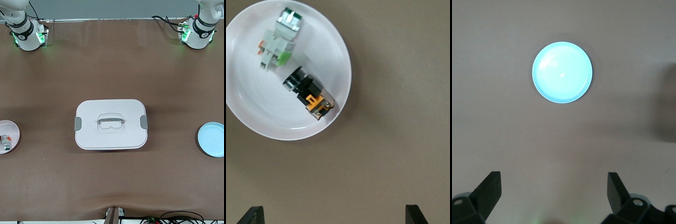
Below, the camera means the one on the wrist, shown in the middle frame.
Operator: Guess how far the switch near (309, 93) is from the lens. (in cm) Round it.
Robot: 30 cm
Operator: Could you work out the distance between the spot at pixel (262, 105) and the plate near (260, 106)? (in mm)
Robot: 4 mm
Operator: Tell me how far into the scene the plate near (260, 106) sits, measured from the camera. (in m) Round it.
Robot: 0.35 m
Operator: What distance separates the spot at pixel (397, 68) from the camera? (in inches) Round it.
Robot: 13 in
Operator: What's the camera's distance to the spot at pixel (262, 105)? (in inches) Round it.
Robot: 14 in
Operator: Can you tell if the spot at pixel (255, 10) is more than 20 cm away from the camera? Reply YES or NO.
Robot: YES
